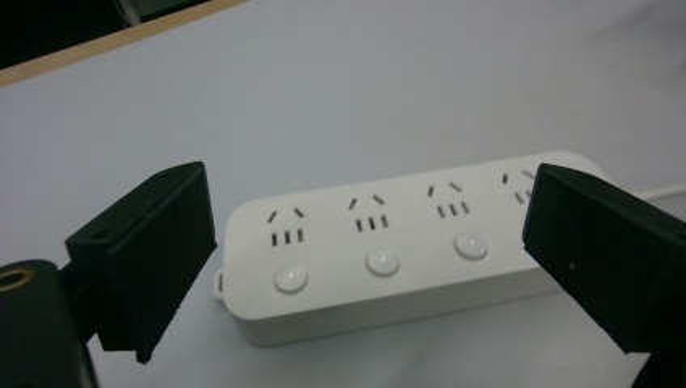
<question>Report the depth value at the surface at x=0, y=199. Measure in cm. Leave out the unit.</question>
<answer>24.6</answer>
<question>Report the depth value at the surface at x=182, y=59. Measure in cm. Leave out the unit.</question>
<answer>37.1</answer>
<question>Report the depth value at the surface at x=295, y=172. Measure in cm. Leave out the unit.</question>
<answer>24.6</answer>
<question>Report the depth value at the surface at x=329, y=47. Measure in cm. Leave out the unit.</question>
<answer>36.8</answer>
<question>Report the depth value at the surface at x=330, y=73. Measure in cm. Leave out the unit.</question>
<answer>33.3</answer>
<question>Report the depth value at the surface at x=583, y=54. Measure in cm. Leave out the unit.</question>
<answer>33.1</answer>
